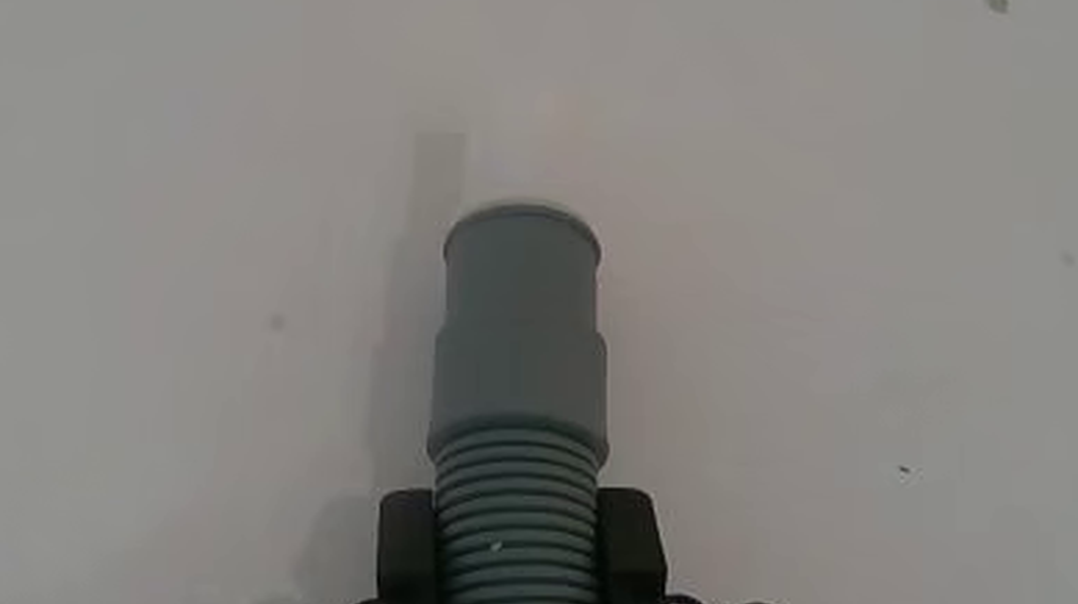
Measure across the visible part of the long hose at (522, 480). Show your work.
True size ≈ 2.3 cm
Opposite edges: (437, 484), (598, 478)
Size in pixels = √((598 - 437)² + (484 - 478)²) = 161 px
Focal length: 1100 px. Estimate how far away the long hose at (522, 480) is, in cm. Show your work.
Depth = focal length · true size / size in pixels = 1100 · 2.3 / 161 = 15.7 cm
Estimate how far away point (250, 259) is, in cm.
16.6
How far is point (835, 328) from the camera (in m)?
0.17
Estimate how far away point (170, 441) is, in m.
0.15
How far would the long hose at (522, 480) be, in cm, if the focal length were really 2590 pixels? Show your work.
Depth = focal length · true size / size in pixels = 2590 · 2.3 / 161 = 37.0 cm
